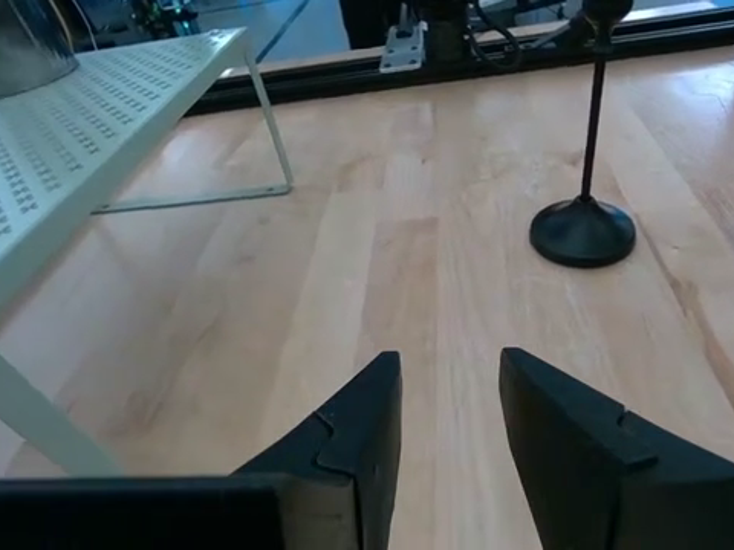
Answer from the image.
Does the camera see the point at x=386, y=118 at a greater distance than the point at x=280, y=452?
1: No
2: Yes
2

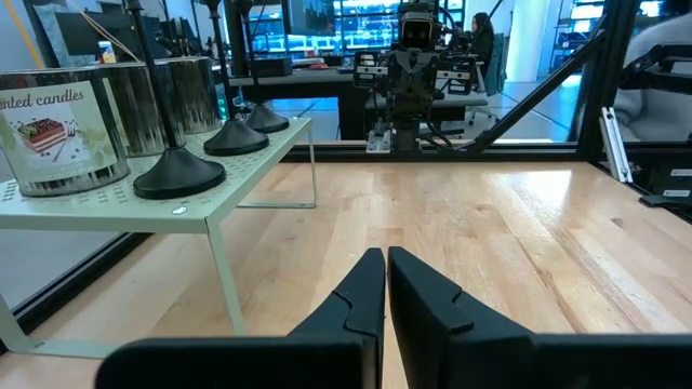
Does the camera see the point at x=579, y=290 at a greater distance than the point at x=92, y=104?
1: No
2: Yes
2

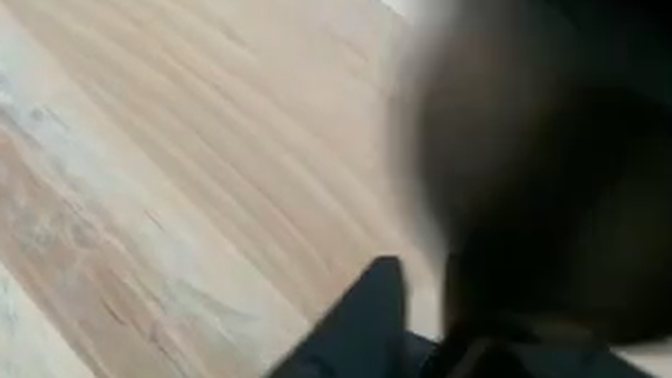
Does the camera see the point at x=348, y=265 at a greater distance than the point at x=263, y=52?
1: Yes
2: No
2

